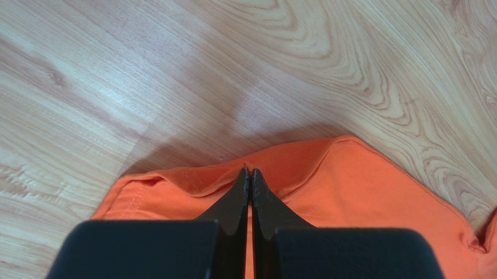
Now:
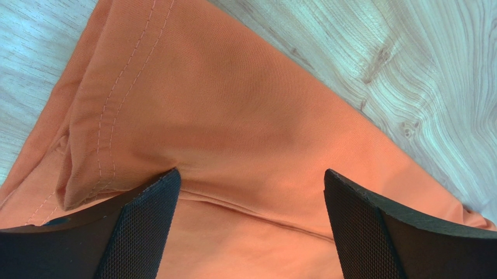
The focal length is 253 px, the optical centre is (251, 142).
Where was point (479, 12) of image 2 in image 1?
[405, 157]
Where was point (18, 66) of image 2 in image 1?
[79, 201]
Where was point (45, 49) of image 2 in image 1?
[92, 194]
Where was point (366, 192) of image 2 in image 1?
on the gripper
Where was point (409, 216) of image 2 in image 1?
on the gripper
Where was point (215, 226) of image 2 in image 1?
out of view
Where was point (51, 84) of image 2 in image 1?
[93, 208]
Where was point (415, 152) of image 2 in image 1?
hidden
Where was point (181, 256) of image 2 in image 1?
out of view
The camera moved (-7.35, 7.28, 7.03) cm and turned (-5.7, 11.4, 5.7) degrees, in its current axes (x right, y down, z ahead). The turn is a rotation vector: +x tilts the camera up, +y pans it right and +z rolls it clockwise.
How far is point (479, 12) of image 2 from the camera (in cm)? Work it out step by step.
Match in image 1: (405, 157)
Lens distortion: small
Corrected for the turn = (405, 157) rotated by (5.7, -11.4, -5.7) degrees = (342, 120)
Parallax in x = 342 - 479 = -137 px
Pixels from centre = 342 - 251 = 91 px
Depth = (focal length · move right - pixels from centre · move ahead) / parallax = (253 · (-7.35) - 91 · 7.03) / (-137) = (-1859.55 - 639.73) / (-137) = -2499.28 / (-137) = 18.2 cm
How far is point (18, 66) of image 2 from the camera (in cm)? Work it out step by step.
Match in image 1: (79, 201)
Lens distortion: small
Corrected for the turn = (79, 201) rotated by (5.7, -11.4, -5.7) degrees = (5, 205)
Parallax in y = 205 - 66 = 139 px
Pixels from centre = 205 - 142 = 63 px
Depth = (focal length · move down - pixels from centre · move ahead) / parallax = (253 · 7.28 - 63 · 7.03) / 139 = (1841.84 - 442.89) / 139 = 1398.95 / 139 = 10.1 cm
